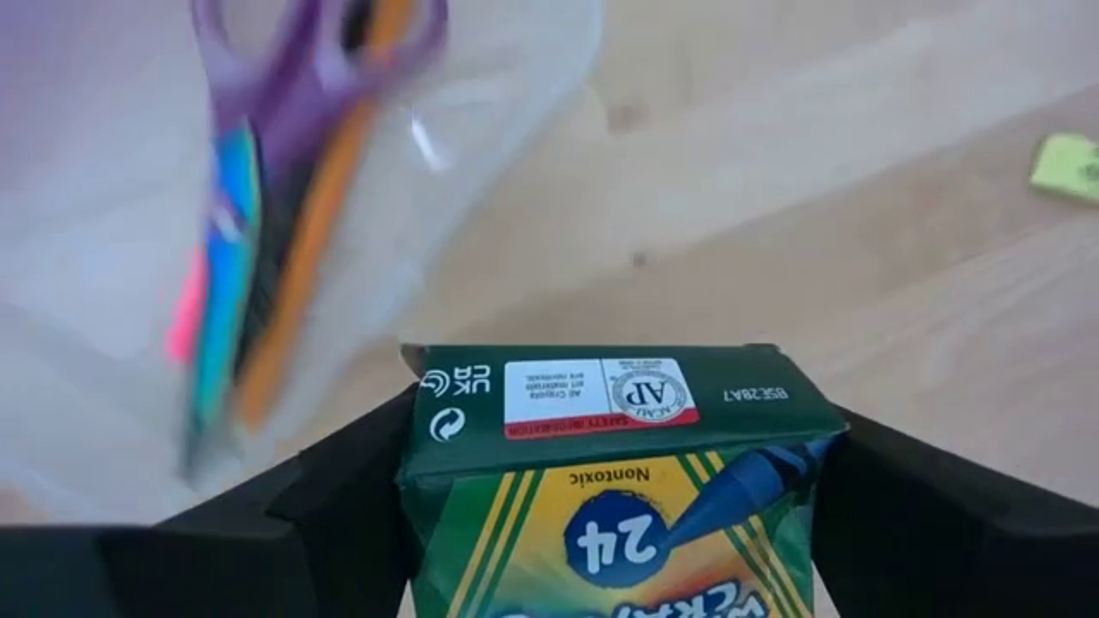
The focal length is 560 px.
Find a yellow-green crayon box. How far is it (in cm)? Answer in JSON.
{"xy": [608, 474], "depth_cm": 7.8}
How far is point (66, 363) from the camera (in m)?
0.179
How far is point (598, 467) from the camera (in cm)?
7.8
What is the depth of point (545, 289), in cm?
20.2
